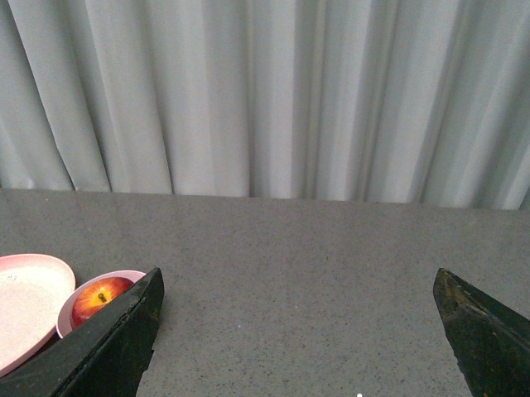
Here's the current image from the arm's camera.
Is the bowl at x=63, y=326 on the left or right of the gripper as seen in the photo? left
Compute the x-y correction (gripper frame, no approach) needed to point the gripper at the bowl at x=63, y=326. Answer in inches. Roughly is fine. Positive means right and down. [-10, 10]
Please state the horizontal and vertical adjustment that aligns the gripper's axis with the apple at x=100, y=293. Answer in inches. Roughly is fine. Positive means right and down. [-8, 9]
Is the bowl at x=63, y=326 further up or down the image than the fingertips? down
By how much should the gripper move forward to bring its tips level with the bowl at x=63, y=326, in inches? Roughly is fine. 8
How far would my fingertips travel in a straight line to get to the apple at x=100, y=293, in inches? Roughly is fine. 15
